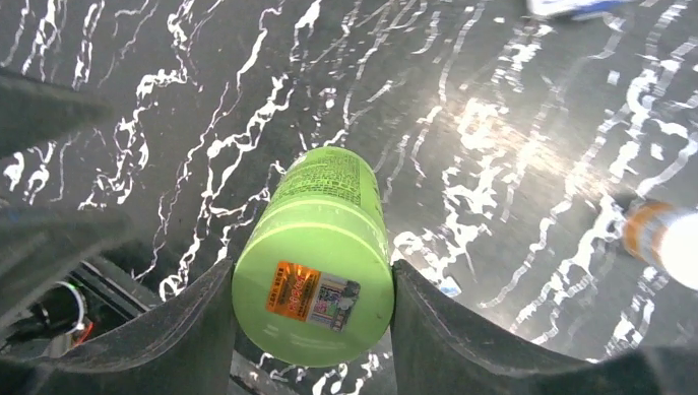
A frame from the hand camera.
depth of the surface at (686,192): 37 centimeters
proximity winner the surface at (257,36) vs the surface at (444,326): the surface at (444,326)
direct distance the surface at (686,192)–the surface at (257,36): 40 centimeters
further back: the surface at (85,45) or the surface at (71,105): the surface at (85,45)
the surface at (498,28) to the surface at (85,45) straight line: 43 centimeters
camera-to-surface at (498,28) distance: 39 centimeters
